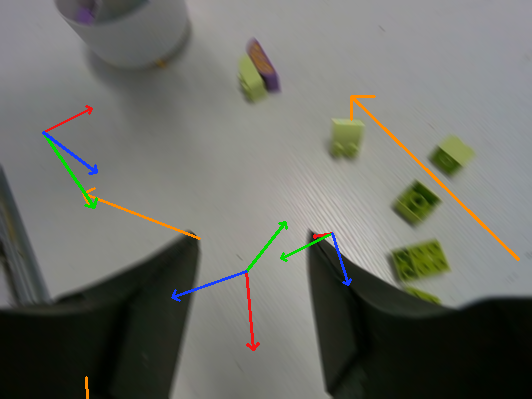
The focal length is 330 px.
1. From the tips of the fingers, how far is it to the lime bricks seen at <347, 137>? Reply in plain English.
The straight-line distance between the gripper tips and the lime bricks seen at <347, 137> is 9.4 in.
